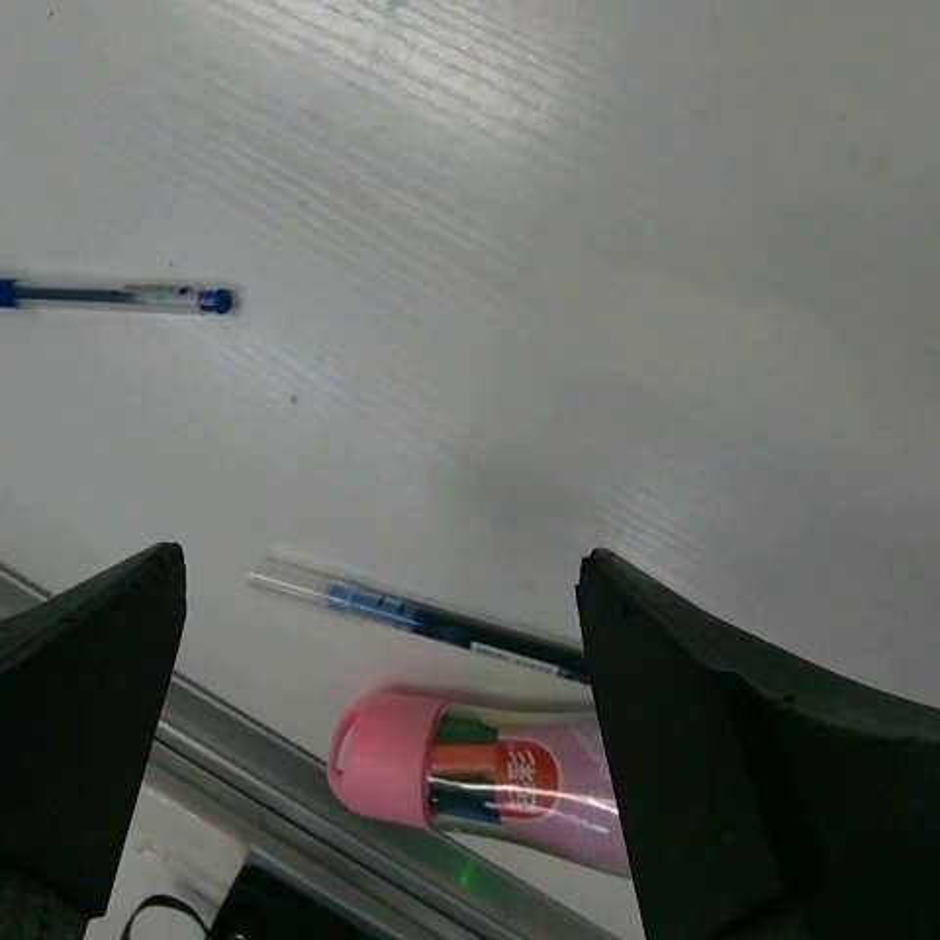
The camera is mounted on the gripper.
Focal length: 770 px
How far are the tips of the gripper jaws from the metal rail? No need to be exact.
Answer:
241 mm
